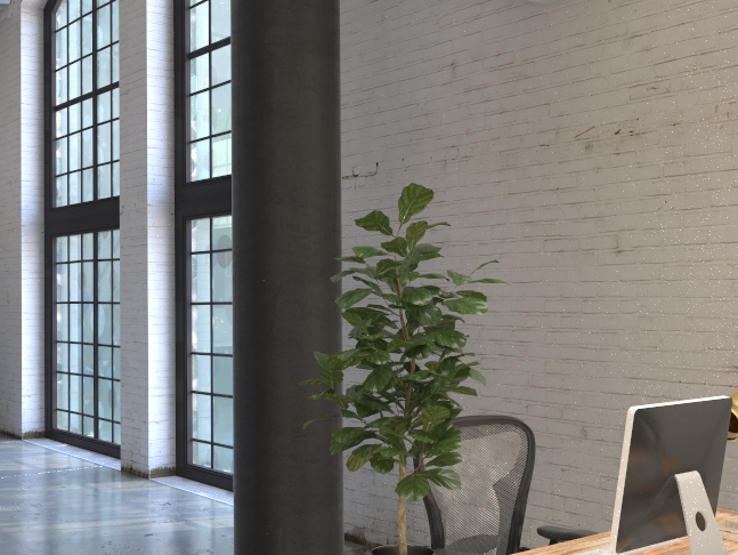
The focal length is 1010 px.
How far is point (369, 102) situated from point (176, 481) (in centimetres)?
392

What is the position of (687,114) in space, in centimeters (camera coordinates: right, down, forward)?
(140, -72, 450)

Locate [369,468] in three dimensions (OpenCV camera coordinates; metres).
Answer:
(0.00, 1.18, 6.23)

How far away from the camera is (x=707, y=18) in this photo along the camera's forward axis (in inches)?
174

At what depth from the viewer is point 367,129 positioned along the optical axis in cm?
625

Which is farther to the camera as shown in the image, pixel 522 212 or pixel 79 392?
pixel 79 392

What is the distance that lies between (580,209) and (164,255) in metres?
4.64

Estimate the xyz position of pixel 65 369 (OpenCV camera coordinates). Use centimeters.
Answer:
(-325, 98, 1077)

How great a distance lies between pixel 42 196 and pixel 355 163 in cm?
590

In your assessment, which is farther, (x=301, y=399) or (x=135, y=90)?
(x=135, y=90)

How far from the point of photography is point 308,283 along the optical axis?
4.64 meters

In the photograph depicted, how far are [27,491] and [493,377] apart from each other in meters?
4.41

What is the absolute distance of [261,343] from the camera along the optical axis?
4624 millimetres

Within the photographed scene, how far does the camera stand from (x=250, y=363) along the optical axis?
465 centimetres

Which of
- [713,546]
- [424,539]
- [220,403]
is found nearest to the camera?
[713,546]

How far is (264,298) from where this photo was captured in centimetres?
462

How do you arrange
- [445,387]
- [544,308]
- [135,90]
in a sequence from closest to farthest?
[445,387], [544,308], [135,90]

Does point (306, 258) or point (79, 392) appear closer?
point (306, 258)

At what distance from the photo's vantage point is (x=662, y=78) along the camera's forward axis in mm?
4601

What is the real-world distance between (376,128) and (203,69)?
284cm

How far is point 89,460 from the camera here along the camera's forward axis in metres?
9.50

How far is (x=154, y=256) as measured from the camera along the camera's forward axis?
28.2 feet

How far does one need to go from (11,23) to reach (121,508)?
20.7ft
